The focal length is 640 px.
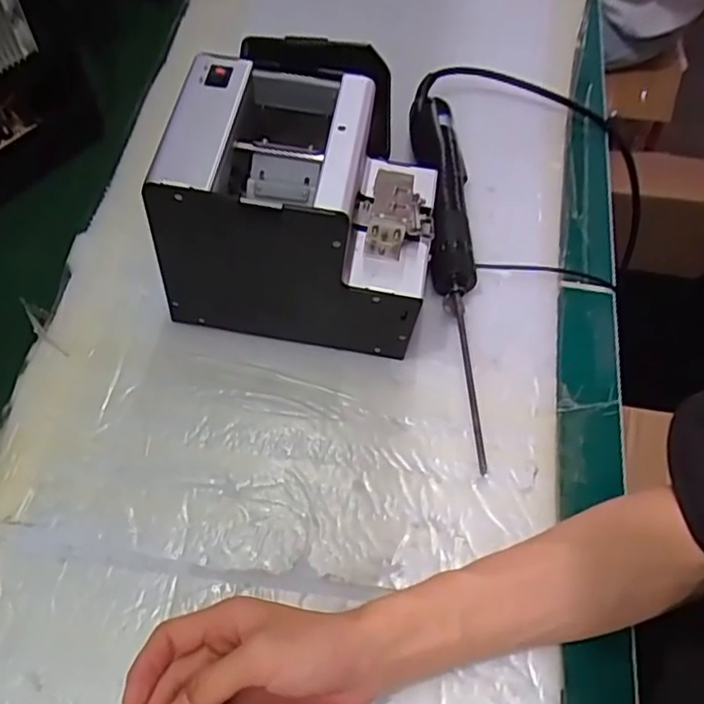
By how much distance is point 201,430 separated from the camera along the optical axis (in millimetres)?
443

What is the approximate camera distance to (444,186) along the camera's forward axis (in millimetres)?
525

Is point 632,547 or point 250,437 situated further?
point 250,437

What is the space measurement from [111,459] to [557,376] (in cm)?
32.9

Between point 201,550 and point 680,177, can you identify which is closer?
point 201,550

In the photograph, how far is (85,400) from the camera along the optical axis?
44.7 cm

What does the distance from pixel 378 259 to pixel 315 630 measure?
24.2cm

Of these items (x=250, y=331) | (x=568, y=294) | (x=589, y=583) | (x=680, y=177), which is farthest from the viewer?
(x=680, y=177)

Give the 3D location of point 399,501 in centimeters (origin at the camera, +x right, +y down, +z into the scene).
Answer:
(3.2, 10.1, 43.0)

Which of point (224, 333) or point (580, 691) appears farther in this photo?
point (224, 333)

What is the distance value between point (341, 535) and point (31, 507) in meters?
0.206

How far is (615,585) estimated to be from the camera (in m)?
0.370

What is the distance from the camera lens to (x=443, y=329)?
503 mm

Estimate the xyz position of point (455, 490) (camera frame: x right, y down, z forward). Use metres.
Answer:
(0.069, 0.095, 0.437)

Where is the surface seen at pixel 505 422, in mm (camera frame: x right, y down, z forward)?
(108, 51, 468)

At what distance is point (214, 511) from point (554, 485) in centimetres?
23.1

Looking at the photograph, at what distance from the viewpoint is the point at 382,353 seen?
0.489m

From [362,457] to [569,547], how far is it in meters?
0.141

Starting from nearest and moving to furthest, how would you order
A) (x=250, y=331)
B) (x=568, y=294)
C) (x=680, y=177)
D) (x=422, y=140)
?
(x=250, y=331) → (x=568, y=294) → (x=422, y=140) → (x=680, y=177)

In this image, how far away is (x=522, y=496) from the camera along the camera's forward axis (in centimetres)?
44.0

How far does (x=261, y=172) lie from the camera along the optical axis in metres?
0.424

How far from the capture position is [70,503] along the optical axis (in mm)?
407

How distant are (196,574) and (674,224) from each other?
984mm
